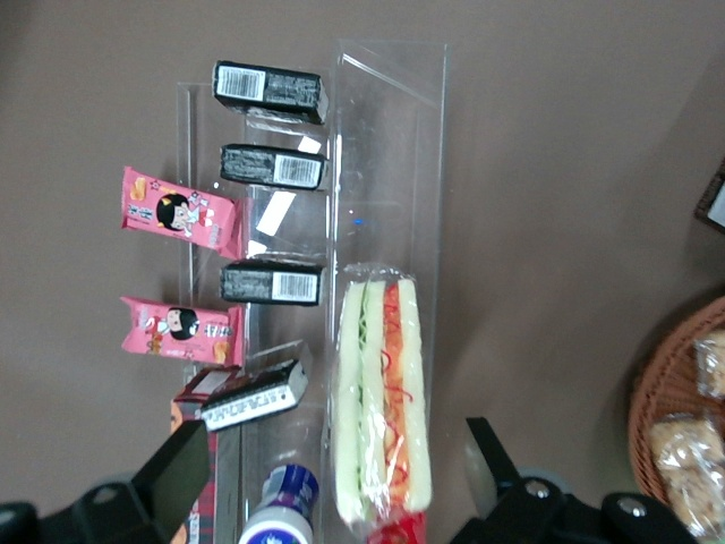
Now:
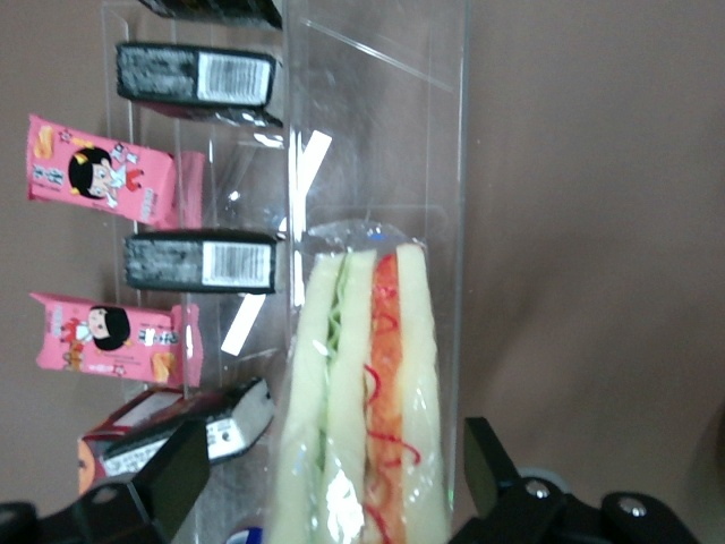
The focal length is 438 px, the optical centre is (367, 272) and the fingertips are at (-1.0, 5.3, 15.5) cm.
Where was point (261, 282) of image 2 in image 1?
[310, 298]
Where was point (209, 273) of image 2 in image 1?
[276, 292]
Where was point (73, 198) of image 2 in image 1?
[158, 229]
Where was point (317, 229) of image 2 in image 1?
[348, 267]
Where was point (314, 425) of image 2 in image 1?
[355, 383]
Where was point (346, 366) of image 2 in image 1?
[371, 351]
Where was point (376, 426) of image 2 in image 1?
[389, 383]
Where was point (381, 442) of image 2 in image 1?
[392, 391]
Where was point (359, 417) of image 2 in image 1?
[380, 378]
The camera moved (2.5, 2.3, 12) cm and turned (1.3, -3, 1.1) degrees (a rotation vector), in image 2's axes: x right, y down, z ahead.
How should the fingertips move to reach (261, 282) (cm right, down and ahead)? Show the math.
Same point in image 1: (310, 298)
Lens distortion: small
Corrected for the turn = (310, 298) rotated by (-1.3, 3, -1.1) degrees = (334, 309)
Shift in x = 334 - 261 = 73 px
Pixels from centre = 334 - 367 = -33 px
Depth = (focal length * move right - pixels from centre * move ahead) / shift = (438 * 2.5 - (-33) * 12) / 73 = (1095 - (-396)) / 73 = 1491 / 73 = 20.4 cm
Right of the camera = (x - centre x) * depth / focal length = (261 - 367) * 20.4 / 438 = -4.9 cm
Down from the camera = (y - centre y) * depth / focal length = (282 - 272) * 20.4 / 438 = 0.5 cm
Offset = (right, down, depth) - fingertips = (-4.9, 0.5, 20.4) - (-1.0, 5.3, 15.5) = (-3.9, -4.8, 4.9) cm
Between the fingers? no
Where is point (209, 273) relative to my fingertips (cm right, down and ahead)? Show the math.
Same point in image 1: (276, 292)
Lens distortion: small
Corrected for the turn = (276, 292) rotated by (-1.3, 3, -1.1) degrees = (300, 303)
Shift in x = 300 - 209 = 91 px
Pixels from centre = 300 - 367 = -67 px
Depth = (focal length * move right - pixels from centre * move ahead) / shift = (438 * 2.5 - (-67) * 12) / 91 = (1095 - (-804)) / 91 = 1899 / 91 = 20.9 cm
Right of the camera = (x - centre x) * depth / focal length = (209 - 367) * 20.9 / 438 = -7.5 cm
Down from the camera = (y - centre y) * depth / focal length = (273 - 272) * 20.9 / 438 = 0.0 cm
Offset = (right, down, depth) - fingertips = (-7.5, 0.0, 20.9) - (-1.0, 5.3, 15.5) = (-6.5, -5.3, 5.4) cm
Between the fingers? no
